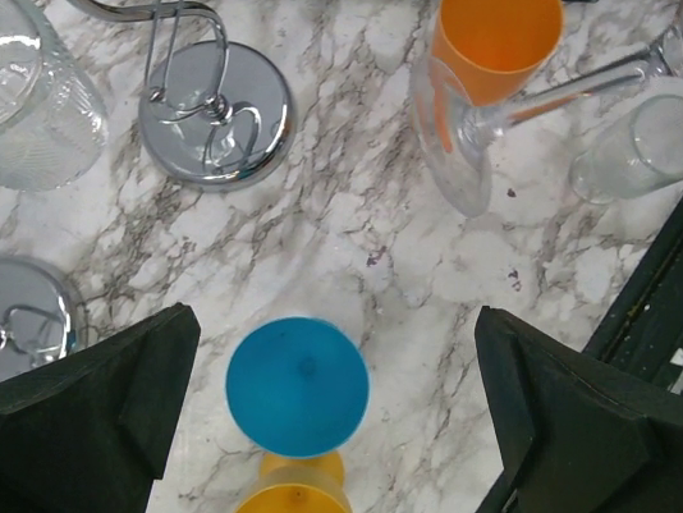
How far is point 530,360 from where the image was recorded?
107 mm

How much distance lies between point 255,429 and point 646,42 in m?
0.53

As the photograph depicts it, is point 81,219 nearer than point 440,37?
No

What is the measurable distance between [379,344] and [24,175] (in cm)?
31.6

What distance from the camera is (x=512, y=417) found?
120 millimetres

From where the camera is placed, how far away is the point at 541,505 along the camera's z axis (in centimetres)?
10.1

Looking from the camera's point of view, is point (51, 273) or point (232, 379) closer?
point (232, 379)

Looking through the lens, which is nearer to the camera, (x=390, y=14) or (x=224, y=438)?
(x=224, y=438)

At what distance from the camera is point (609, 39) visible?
50.5cm

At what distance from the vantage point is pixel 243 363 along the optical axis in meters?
0.30

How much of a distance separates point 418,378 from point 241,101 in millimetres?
304

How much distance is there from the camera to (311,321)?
0.982ft

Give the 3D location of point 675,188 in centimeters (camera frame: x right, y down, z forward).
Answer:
(33.4, -6.8, 48.6)

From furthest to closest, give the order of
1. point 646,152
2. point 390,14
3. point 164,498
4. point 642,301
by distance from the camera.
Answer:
point 390,14, point 642,301, point 164,498, point 646,152

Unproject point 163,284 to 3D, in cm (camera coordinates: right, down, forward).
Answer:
(-16.4, 2.6, 46.6)

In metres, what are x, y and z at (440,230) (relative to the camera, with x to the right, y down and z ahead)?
(0.095, -0.024, 0.476)

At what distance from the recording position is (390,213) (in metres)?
0.48

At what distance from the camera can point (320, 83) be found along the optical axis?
494mm

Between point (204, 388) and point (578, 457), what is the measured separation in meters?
0.41

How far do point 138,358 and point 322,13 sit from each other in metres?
0.47

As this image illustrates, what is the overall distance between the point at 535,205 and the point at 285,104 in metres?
0.26

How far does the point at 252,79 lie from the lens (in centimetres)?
47.4

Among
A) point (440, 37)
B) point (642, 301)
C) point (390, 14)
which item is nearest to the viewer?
point (440, 37)
